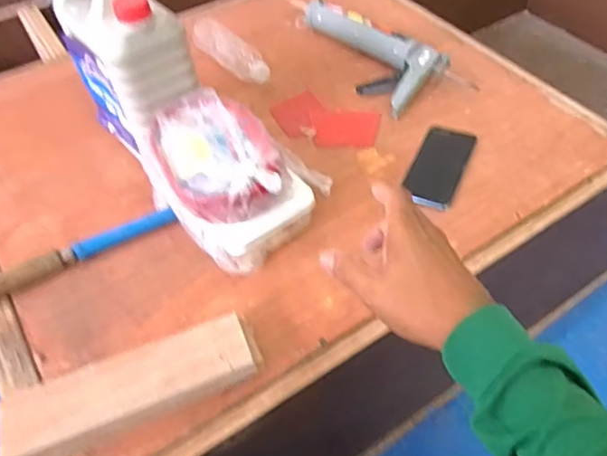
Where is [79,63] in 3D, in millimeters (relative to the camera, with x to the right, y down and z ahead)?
(-283, -211, 760)

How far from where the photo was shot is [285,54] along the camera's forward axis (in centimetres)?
97.0

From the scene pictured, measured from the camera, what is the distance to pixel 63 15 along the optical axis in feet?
2.417

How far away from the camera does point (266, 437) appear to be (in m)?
0.792

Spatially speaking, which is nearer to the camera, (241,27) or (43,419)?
(43,419)

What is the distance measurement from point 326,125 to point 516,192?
0.984 ft

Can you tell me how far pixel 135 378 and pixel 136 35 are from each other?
37.6 centimetres

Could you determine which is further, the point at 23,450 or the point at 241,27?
the point at 241,27

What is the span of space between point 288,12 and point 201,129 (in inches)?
18.58

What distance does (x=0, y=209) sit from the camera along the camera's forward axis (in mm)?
808

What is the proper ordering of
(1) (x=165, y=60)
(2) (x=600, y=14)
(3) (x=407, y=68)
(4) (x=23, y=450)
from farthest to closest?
1. (2) (x=600, y=14)
2. (3) (x=407, y=68)
3. (1) (x=165, y=60)
4. (4) (x=23, y=450)

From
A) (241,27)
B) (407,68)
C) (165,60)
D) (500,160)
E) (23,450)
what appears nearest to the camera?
(23,450)

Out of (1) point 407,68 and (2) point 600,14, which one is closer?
(1) point 407,68

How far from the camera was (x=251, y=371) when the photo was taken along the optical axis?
570mm

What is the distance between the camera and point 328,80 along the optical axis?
0.927 meters

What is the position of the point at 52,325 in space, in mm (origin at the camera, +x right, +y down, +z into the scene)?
(-281, 111, 670)

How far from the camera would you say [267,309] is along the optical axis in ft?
2.144

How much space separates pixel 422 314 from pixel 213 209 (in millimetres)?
313

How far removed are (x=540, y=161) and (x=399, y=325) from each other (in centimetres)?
47.7

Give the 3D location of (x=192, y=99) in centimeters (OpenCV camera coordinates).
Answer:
(-13.3, -15.8, 71.3)

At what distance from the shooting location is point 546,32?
4.876 feet

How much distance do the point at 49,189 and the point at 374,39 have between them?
1.783 ft

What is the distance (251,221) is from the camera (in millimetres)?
660
